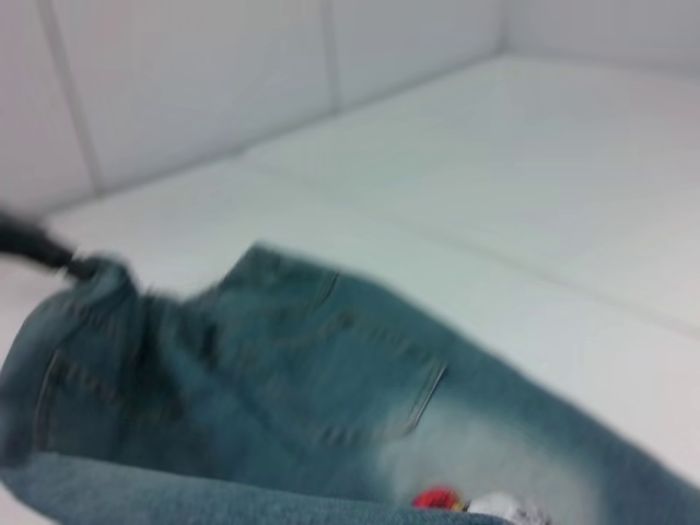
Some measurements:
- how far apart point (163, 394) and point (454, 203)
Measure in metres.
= 0.377
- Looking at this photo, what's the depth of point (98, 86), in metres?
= 0.821
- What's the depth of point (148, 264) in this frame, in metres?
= 0.698
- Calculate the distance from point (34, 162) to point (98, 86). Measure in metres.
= 0.121
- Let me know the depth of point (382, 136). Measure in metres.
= 0.958
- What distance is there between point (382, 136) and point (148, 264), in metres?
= 0.409
